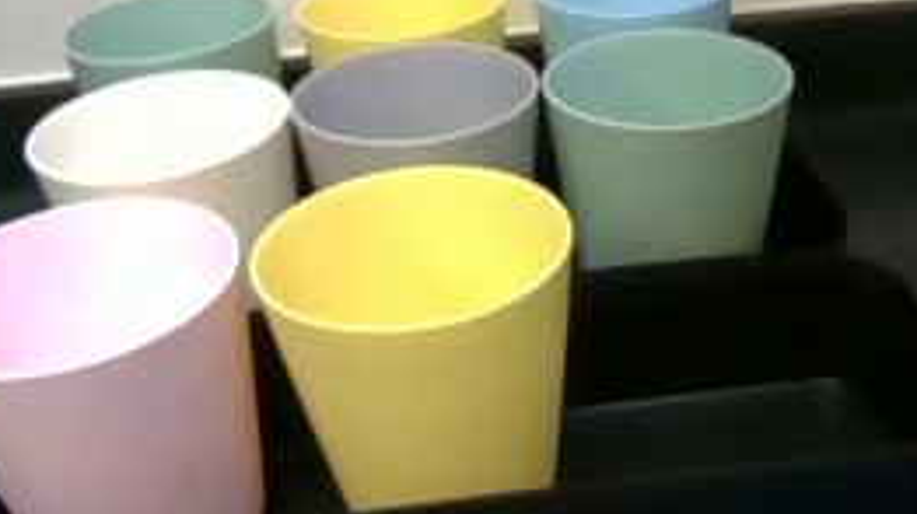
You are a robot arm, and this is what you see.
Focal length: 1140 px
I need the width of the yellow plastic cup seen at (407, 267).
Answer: Approx. 6.2 centimeters
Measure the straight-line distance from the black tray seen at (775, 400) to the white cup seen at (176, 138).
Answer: Approx. 19.9 centimeters
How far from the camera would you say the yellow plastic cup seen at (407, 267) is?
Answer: Approx. 29.6 centimeters
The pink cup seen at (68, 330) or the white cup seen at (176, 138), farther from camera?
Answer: The white cup
